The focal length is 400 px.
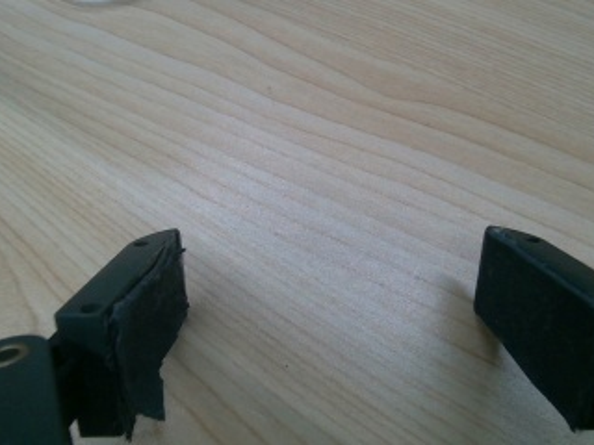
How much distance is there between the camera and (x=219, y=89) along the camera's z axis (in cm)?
14.5

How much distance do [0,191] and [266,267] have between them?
0.286 feet

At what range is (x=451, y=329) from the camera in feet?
0.342

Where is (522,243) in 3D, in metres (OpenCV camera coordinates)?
(0.044, 0.004, 0.079)

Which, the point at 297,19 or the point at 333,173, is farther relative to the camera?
the point at 297,19

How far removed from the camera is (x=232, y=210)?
4.78 inches

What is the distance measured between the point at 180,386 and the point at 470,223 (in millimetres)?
91

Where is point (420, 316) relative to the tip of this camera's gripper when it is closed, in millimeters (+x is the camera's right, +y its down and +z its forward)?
(23, 18, -6)

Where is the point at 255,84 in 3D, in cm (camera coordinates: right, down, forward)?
(-1.5, -5.0, 14.7)

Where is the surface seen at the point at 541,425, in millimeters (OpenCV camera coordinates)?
(58, 48, 94)

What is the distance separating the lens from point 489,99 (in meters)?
0.143

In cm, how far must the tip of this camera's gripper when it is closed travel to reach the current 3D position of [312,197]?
1.8

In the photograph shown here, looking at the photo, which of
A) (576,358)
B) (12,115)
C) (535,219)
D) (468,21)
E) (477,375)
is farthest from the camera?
(468,21)

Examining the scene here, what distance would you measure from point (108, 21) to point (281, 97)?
0.275ft

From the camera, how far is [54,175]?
12.7cm

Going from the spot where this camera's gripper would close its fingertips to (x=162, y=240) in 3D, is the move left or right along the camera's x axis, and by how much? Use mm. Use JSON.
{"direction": "left", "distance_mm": 37}

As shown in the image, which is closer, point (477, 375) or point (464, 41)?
point (477, 375)

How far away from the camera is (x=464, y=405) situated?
96mm

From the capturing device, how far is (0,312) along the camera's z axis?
0.349 feet

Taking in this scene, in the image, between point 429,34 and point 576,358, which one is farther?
point 429,34

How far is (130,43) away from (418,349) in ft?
0.496

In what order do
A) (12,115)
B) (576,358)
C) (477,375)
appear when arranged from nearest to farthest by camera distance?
(576,358) < (477,375) < (12,115)

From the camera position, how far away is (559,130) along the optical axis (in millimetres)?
136

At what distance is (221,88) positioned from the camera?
146mm

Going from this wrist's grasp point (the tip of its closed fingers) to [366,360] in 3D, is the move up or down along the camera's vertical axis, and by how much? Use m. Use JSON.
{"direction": "down", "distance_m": 0.028}
